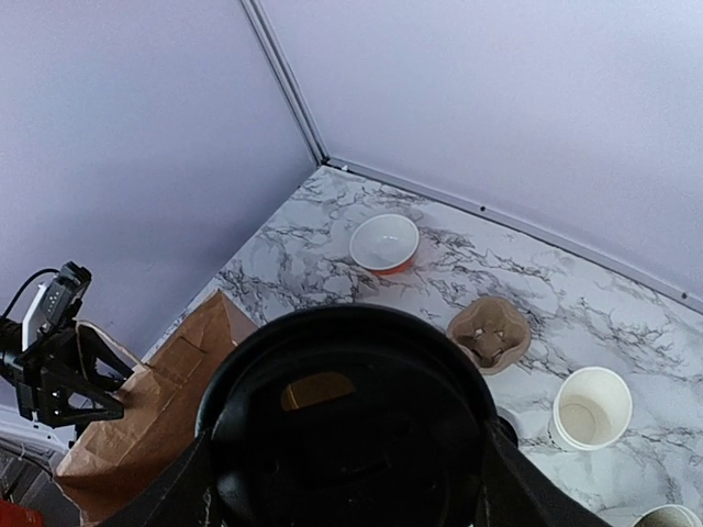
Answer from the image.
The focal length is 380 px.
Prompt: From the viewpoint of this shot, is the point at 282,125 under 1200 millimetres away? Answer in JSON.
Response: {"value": true}

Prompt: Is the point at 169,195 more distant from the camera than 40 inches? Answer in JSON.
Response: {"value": false}

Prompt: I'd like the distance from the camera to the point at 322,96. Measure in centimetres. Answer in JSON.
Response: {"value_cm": 75.9}

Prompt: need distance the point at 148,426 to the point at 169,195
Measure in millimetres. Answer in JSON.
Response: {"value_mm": 504}

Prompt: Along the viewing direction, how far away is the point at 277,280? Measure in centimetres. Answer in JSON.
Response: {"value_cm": 72.2}

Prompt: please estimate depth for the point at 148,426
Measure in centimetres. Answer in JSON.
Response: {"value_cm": 30.6}

